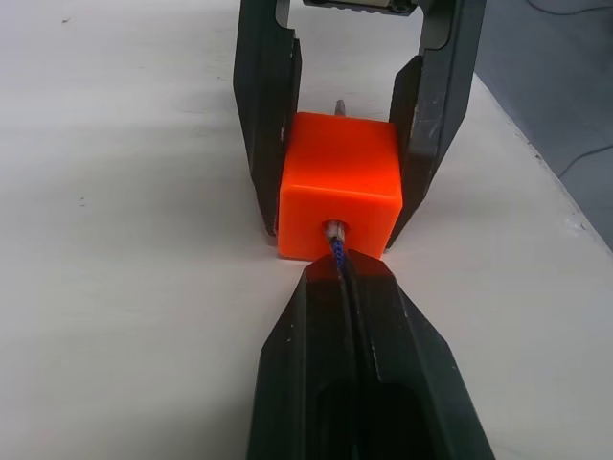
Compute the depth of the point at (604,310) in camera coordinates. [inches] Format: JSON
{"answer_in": 3.9}
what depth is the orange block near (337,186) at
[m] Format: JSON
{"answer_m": 0.086}
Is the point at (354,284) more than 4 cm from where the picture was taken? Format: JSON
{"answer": true}
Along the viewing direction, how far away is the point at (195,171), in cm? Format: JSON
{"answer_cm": 12.7}
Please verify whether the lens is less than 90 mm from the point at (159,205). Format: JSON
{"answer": false}
